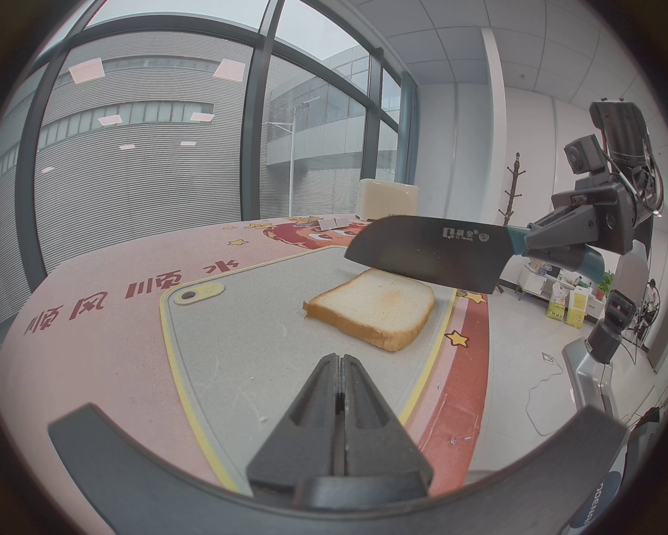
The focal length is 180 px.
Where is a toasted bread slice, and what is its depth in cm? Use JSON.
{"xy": [376, 313], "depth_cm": 11.9}
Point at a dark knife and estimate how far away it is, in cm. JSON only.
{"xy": [431, 251], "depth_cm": 15.6}
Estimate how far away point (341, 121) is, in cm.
149.8
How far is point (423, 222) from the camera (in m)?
0.15
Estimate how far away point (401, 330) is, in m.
0.11
